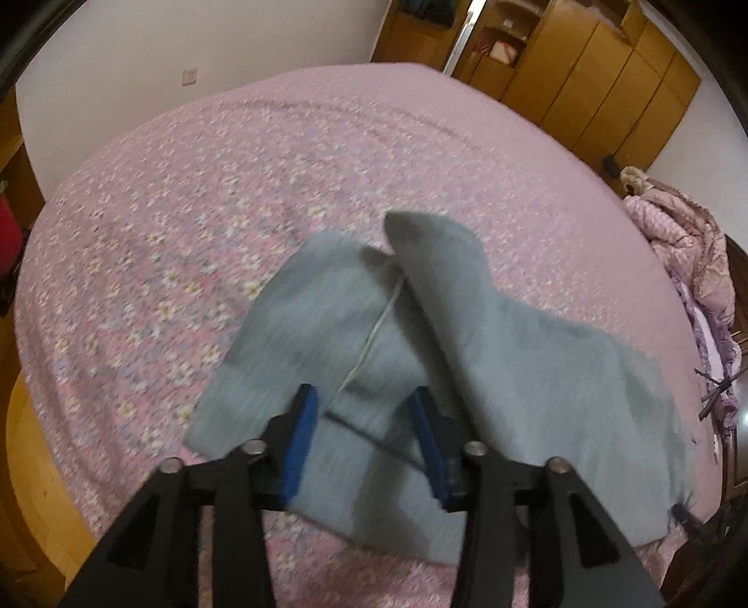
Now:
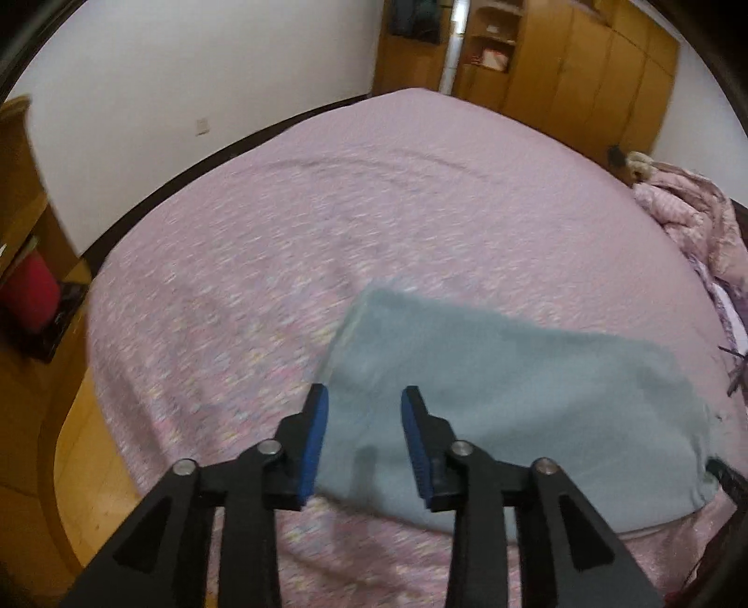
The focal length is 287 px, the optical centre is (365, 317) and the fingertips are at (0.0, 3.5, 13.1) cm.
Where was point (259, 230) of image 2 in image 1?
[206, 164]
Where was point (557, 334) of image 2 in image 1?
[556, 321]
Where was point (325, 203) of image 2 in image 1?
[289, 143]
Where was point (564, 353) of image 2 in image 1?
[559, 344]
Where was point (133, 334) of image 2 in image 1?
[51, 277]
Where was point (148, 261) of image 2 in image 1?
[83, 196]
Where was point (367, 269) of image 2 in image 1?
[322, 214]
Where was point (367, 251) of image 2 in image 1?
[327, 195]
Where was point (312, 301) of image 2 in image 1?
[245, 247]
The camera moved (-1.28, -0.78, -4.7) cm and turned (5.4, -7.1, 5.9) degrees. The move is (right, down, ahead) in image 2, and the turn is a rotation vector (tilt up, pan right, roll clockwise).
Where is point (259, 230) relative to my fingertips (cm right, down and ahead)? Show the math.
In image 1: (206, 164)
Lens distortion: too large to triangulate
Depth by eye ≈ 24.8 cm
Right of the camera ≈ -9.9 cm
Down from the camera ≈ -8.3 cm
From the fingertips = (right, down, depth) − fingertips = (-9.9, -8.3, 24.8) − (0.0, 3.5, 13.1) = (-9.9, -11.8, 11.7) cm
Would closing now pinch that exact spot? no
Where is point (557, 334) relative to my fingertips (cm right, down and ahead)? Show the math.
In image 1: (556, 321)
Lens distortion: too large to triangulate
Depth by eye ≈ 21.5 cm
Right of the camera ≈ 17.3 cm
Down from the camera ≈ 1.5 cm
From the fingertips = (right, down, depth) − fingertips = (17.3, 1.5, 21.5) − (0.0, 3.5, 13.1) = (17.3, -2.0, 8.4) cm
Would closing now pinch that exact spot? no
